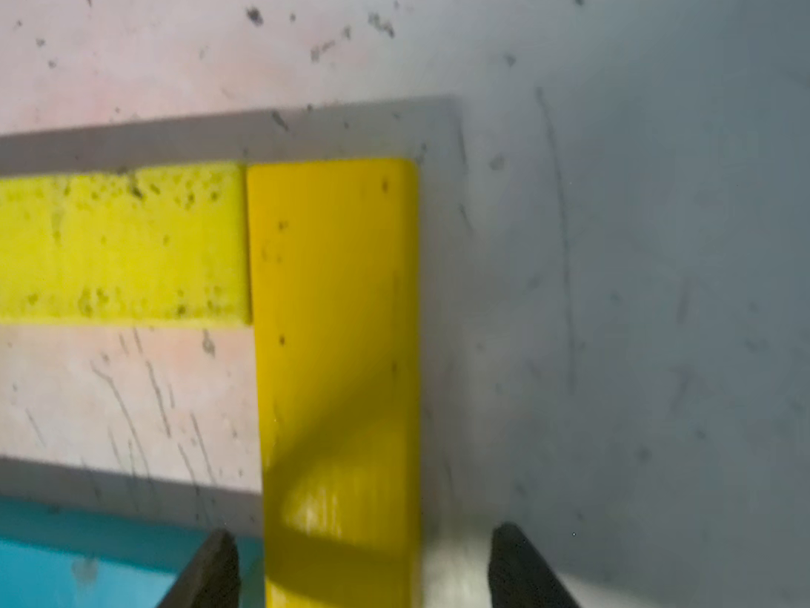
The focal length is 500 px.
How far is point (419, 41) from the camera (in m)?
0.098
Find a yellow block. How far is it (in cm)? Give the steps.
Location: (333, 379)
Endpoints: (259, 423), (419, 416)
Size in the image = sqrt((419 - 259)^2 + (423 - 416)^2) = 160 px
True size: about 3.1 cm
Depth = focal length * true size / size in the image = 500 * 3.1 / 160 = 9.7 cm
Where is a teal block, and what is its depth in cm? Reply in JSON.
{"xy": [63, 572], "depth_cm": 11.5}
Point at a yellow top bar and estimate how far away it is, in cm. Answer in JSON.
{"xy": [68, 248], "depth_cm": 10.5}
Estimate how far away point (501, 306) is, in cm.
9.9
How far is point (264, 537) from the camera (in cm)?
10.1
